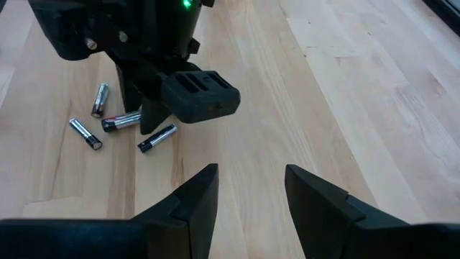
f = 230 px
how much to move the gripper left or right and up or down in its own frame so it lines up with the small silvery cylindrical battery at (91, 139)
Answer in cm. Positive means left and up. 15.2, -3.5
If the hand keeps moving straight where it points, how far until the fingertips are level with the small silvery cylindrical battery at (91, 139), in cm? 11.9
